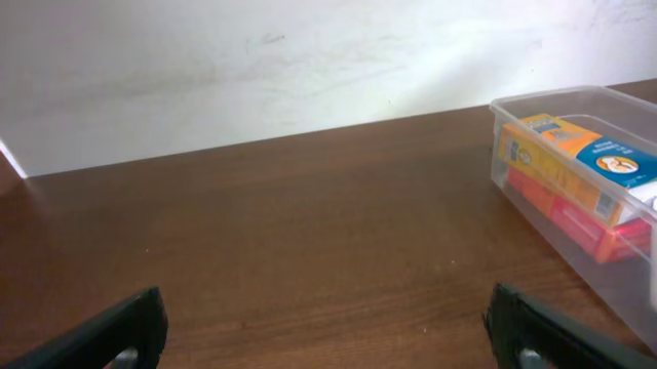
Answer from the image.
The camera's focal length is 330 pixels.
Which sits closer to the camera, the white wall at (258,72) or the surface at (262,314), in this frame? The surface at (262,314) is in front.
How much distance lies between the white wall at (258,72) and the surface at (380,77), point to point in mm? Roughly 208 mm.
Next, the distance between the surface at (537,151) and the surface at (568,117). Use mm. ~125 mm
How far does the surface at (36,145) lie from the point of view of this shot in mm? 596 mm from the camera.
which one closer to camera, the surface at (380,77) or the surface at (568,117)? The surface at (568,117) is the nearer one.
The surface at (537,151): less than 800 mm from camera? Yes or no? yes
